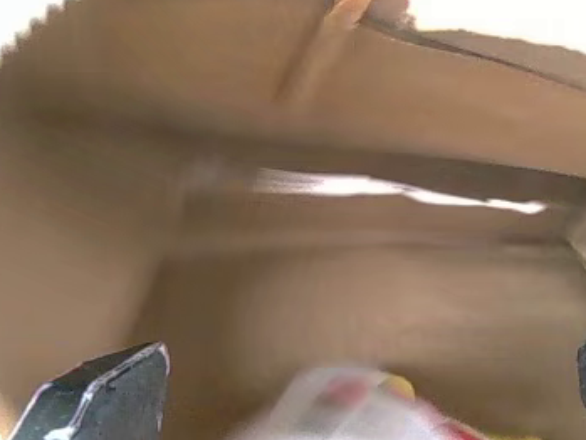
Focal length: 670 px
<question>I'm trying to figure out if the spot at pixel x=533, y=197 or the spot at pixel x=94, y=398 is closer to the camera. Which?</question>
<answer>the spot at pixel x=94, y=398</answer>
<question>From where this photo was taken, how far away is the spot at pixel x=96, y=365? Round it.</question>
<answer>around 9cm</answer>
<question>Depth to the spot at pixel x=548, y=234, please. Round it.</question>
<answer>around 21cm</answer>
